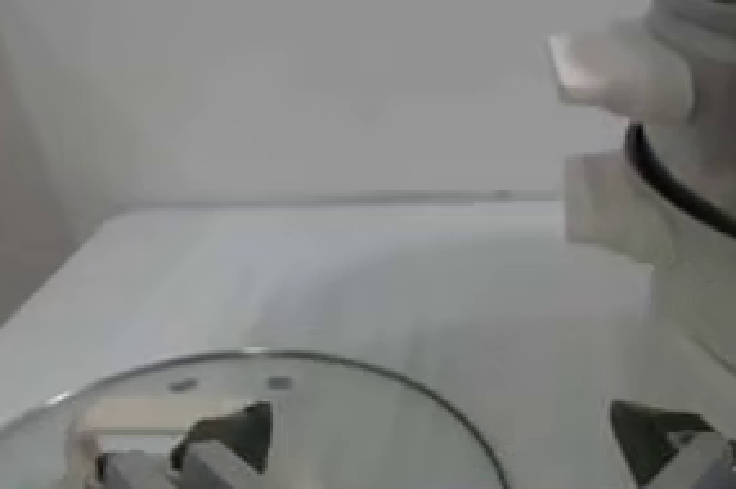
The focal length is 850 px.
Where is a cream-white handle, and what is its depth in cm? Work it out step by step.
Position in the image: (616, 70)
Endpoints: (554, 72), (690, 72)
Apparent span = 690 - 554 = 136 px
True span ≈ 4.8 cm
Depth = focal length × true span / apparent span = 850 × 4.8 / 136 = 30.0 cm
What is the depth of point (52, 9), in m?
0.675
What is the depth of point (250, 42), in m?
0.670
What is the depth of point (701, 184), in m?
0.296
